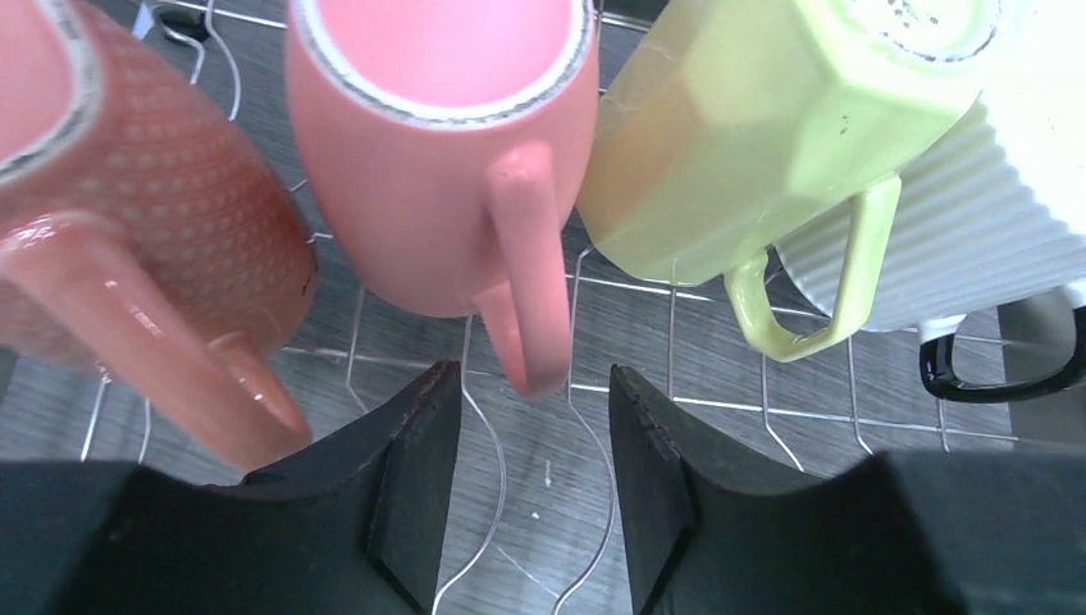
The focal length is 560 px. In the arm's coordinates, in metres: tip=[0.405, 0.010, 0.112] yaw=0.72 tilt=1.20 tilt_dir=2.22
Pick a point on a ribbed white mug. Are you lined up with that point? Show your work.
Ribbed white mug: at (985, 249)
Where the gripper would land if lowered straight down: (533, 377)
Error right in the picture ≈ 0.120 m
Error up in the picture ≈ 0.033 m
Picture right, in the arm's axes = (cos(yaw), sin(yaw)) = (cos(0.72), sin(0.72)) = (0.752, 0.659)
Picture up, in the arm's axes = (-sin(yaw), cos(yaw)) = (-0.659, 0.752)
Move = error right · picture right + error up · picture up = 0.120 · (0.752, 0.659) + 0.033 · (-0.659, 0.752) = (0.068, 0.104) m
Goal = tip + move = (0.405, 0.010) + (0.068, 0.104) = (0.473, 0.114) m
Distance to move = √(0.068² + 0.104²) = 0.124 m
Lined up (within 0.02 m)? 0.124 ≥ 0.02, so no
